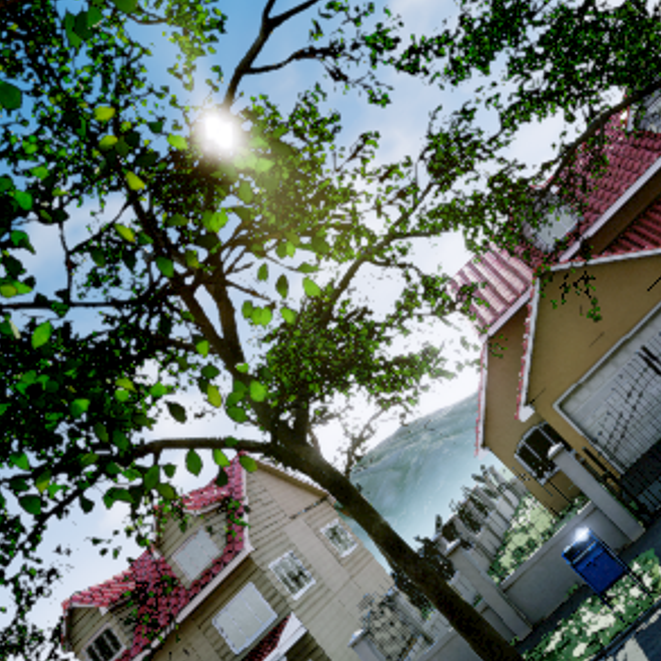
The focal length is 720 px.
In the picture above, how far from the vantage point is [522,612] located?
1718 centimetres

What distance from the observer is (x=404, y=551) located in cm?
1509

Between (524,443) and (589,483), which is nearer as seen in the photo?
(589,483)

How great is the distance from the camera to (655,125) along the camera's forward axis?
25738mm

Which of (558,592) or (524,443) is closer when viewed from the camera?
(558,592)

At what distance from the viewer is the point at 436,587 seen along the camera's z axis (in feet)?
48.7

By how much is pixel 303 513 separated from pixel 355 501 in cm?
1452

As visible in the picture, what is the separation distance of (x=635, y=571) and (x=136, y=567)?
2112cm

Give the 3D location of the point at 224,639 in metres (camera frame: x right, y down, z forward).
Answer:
(-3.48, 9.94, 24.55)

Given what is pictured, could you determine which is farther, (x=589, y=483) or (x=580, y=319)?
(x=580, y=319)

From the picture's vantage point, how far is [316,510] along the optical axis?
30.4m

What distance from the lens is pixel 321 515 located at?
30.4m

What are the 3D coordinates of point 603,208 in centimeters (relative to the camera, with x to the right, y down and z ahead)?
(980, -449, 2572)

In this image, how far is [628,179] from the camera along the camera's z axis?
25800 millimetres

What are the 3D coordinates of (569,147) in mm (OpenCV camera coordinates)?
(5993, -4654, 17811)

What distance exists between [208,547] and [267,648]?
393 centimetres

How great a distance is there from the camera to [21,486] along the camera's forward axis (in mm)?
3955

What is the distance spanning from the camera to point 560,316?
21050 mm

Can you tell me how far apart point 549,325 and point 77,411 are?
19113mm

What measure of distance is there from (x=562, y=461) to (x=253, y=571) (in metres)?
11.8

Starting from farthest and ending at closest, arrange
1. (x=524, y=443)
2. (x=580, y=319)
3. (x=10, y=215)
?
(x=524, y=443) > (x=580, y=319) > (x=10, y=215)

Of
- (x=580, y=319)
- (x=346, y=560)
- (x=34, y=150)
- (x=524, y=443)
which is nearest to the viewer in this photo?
(x=34, y=150)

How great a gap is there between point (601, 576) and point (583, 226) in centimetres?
1599
